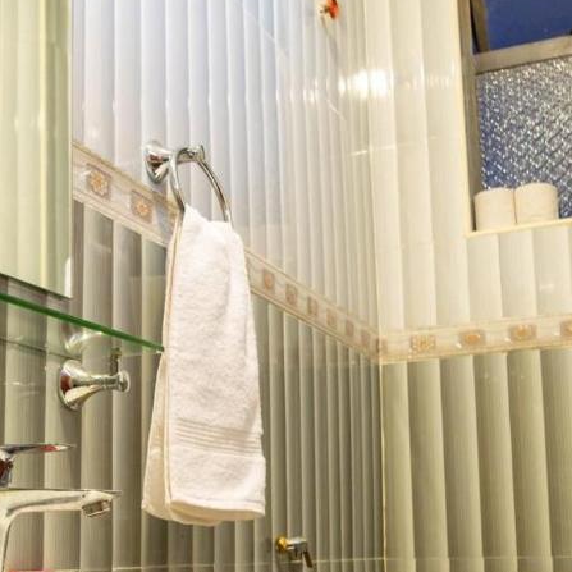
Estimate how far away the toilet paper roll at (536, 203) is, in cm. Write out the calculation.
Edge pixels: (514, 203), (559, 203)
Actual size ≈ 12.1 cm
Apparent size = 559 - 514 = 45 px
Focal length ≈ 1000 px
Distance = focal length * actual size / apparent size = 1000 * 12.1 / 45 = 268.9 cm
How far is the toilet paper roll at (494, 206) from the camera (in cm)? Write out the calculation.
Edge pixels: (494, 187), (494, 231)
Actual size ≈ 11.8 cm
Apparent size = 231 - 187 = 44 px
Distance = focal length * actual size / apparent size = 1000 * 11.8 / 44 = 268.2 cm
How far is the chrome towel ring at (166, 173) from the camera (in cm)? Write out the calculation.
Edge pixels: (144, 146), (231, 222)
Actual size ≈ 18.9 cm
Apparent size = sqrt((231 - 144)^2 + (222 - 146)^2) = 116 px
Distance = focal length * actual size / apparent size = 1000 * 18.9 / 116 = 162.9 cm
